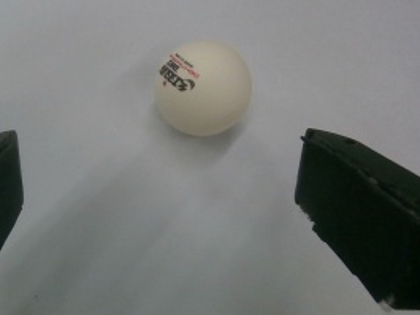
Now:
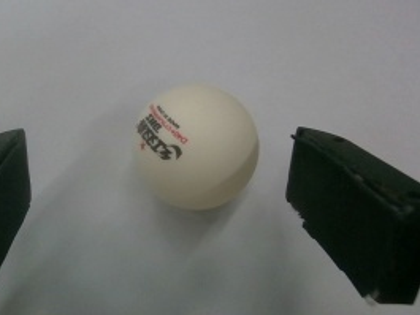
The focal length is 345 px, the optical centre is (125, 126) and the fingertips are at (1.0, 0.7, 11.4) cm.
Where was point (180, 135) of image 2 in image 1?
[193, 72]
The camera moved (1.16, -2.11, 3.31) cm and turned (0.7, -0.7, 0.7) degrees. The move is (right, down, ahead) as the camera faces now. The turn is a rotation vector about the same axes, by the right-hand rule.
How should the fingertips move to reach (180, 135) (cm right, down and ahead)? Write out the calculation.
In image 1: (193, 72)
Lens distortion: small
Without the rotation = (193, 72) rotated by (-0.7, 0.7, -0.7) degrees = (197, 75)
Parallax in y = 75 − 135 = -60 px
Pixels from centre = 75 − 126 = -51 px
Depth = (focal length × move down − pixels from centre × move ahead) ÷ parallax = (345 × (-2.11) − (-51) × 3.31) ÷ (-60) = (-727.95 − (-168.81)) ÷ (-60) = -559.14 ÷ (-60) = 9.3 cm
Right of the camera = (x − centre x) × depth ÷ focal length = (180 − 125) × 9.3 ÷ 345 = 1.5 cm
Down from the camera = (y − centre y) × depth ÷ focal length = (135 − 126) × 9.3 ÷ 345 = 0.2 cm
Offset = (right, down, depth) − fingertips = (1.5, 0.2, 9.3) − (1.0, 0.7, 11.4) = (0.5, -0.5, -2.1) cm
Between the fingers? maybe
